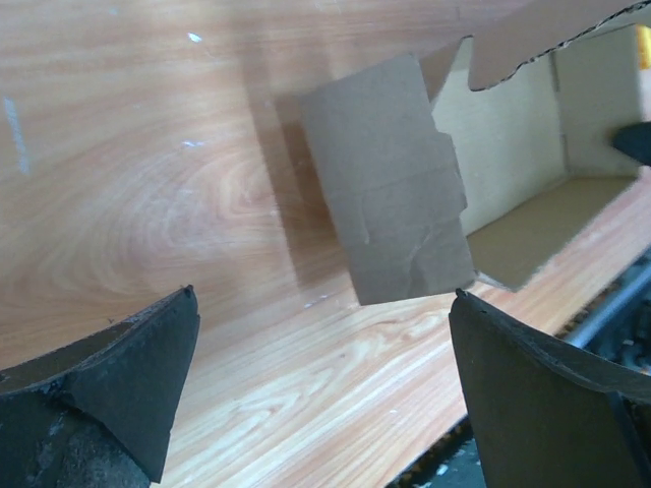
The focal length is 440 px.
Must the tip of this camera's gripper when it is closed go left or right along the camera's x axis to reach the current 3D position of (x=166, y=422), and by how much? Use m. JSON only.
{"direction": "left", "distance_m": 0.043}

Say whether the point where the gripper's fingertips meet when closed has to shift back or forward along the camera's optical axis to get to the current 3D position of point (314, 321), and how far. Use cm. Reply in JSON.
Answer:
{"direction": "forward", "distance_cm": 5.6}

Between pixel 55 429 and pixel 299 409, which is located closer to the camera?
pixel 55 429

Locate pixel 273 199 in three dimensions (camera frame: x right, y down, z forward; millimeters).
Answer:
(-22, -19, 189)

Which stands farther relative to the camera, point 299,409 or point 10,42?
point 299,409

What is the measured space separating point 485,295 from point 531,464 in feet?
0.682

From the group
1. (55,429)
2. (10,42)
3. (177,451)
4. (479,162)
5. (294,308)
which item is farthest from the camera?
(479,162)

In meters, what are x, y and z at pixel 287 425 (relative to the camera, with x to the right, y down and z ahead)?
(-0.017, 0.082, 0.198)

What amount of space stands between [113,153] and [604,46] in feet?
0.988

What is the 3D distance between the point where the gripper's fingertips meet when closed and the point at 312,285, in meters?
0.055

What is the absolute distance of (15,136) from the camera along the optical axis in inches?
5.28

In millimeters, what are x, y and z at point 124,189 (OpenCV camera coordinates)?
(-70, -19, 153)

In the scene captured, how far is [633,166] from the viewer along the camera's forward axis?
11.21 inches

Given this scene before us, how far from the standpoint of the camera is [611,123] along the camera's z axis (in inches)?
11.37

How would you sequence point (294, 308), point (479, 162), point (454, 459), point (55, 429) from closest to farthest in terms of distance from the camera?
point (55, 429)
point (294, 308)
point (479, 162)
point (454, 459)

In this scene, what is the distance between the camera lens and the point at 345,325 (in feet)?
0.710

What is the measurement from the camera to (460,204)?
14.9cm

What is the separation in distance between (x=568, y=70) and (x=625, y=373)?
0.282 metres

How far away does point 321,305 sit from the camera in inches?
8.16

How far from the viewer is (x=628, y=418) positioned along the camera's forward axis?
6.2 centimetres

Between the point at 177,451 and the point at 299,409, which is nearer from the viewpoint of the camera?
the point at 177,451

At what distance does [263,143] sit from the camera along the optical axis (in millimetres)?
185

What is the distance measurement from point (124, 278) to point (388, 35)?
0.172 meters

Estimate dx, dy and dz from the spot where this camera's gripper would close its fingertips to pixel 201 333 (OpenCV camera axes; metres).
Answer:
(-0.048, 0.017, 0.024)

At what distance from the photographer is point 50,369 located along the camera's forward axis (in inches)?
3.15

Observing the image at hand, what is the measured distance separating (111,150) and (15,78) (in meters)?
0.033

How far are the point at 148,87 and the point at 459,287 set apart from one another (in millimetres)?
132
